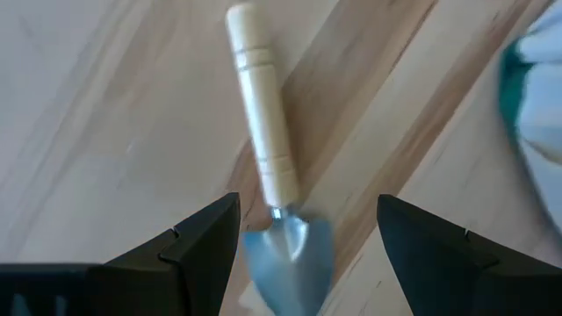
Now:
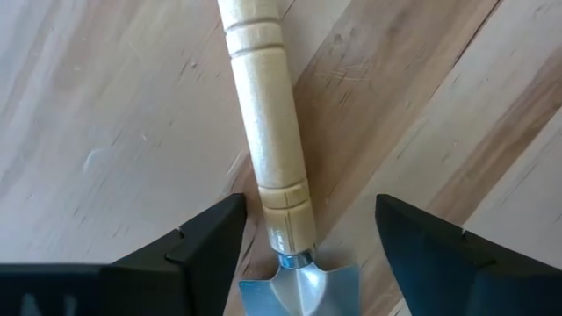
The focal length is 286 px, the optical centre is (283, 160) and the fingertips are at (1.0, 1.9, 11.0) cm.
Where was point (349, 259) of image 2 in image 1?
[323, 216]
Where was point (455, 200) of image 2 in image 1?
[395, 170]
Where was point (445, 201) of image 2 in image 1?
[388, 171]
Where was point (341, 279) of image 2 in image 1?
[318, 230]
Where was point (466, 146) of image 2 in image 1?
[401, 130]
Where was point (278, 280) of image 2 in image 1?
[271, 229]
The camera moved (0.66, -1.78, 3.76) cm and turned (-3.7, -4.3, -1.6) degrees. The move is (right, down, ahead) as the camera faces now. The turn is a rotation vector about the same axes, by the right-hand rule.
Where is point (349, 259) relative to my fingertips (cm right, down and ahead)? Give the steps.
Same point in image 1: (323, 216)
Lens distortion: small
Corrected for the turn = (323, 216) rotated by (3.7, 4.3, 1.6) degrees = (343, 199)
Disparity in y = 199 - 259 = -60 px
Pixels from centre = 199 - 160 = 39 px
Depth = (focal length * move down - pixels from centre * move ahead) / disparity = (286 * (-1.78) - 39 * 3.76) / (-60) = (-509.08 - 146.64) / (-60) = -655.72 / (-60) = 10.9 cm
Right of the camera = (x - centre x) * depth / focal length = (349 - 283) * 10.9 / 286 = 2.5 cm
Down from the camera = (y - centre y) * depth / focal length = (259 - 160) * 10.9 / 286 = 3.8 cm
From the fingertips = (right, down, depth) - fingertips = (2.5, 3.8, 10.9) - (1.0, 1.9, 11.0) = (1.5, 1.9, -0.1) cm
Between the fingers? maybe
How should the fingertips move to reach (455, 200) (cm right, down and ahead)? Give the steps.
Same point in image 1: (395, 170)
Lens distortion: small
Corrected for the turn = (395, 170) rotated by (3.7, 4.3, 1.6) degrees = (420, 155)
Disparity in y = 155 - 200 = -45 px
Pixels from centre = 155 - 160 = -5 px
Depth = (focal length * move down - pixels from centre * move ahead) / disparity = (286 * (-1.78) - (-5) * 3.76) / (-45) = (-509.08 - (-18.8)) / (-45) = -490.28 / (-45) = 10.9 cm
Right of the camera ≈ 6.7 cm
Down from the camera ≈ 1.6 cm
From the fingertips = (right, down, depth) - fingertips = (6.7, 1.6, 10.9) - (1.0, 1.9, 11.0) = (5.7, -0.3, -0.1) cm
Between the fingers? no
